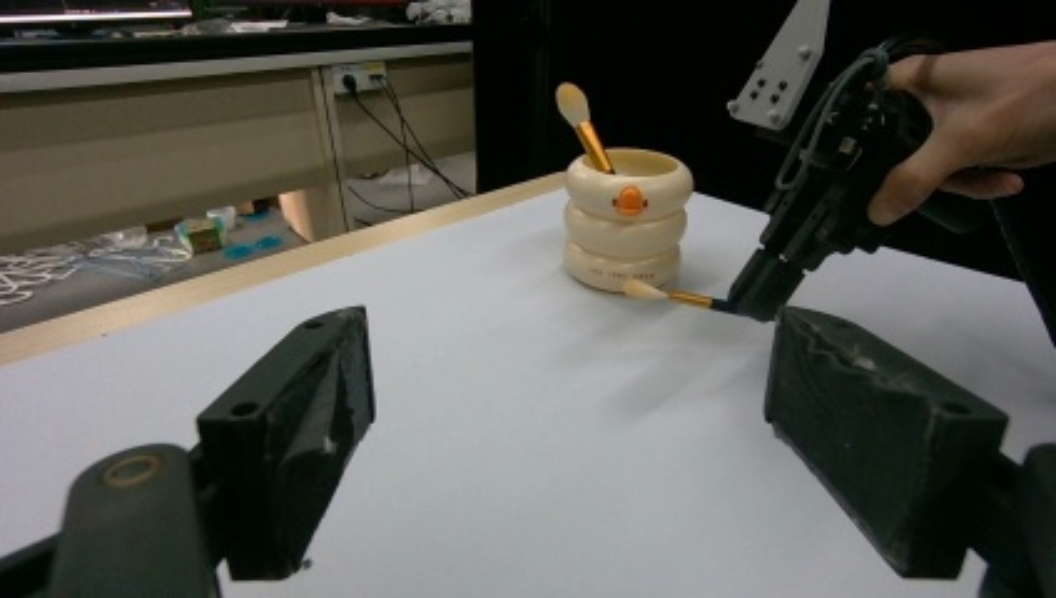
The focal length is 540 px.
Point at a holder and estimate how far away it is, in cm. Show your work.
Position in the image: (628, 223)
Edge pixels: (564, 217), (685, 224)
Size in pixels = sqrt((685 - 564)^2 + (224 - 217)^2) = 121 px
Actual size: about 9.7 cm
Depth = focal length * actual size / size in pixels = 540 * 9.7 / 121 = 43.3 cm
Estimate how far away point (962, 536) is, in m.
0.068
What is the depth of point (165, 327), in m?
0.403
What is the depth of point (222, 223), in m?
1.980
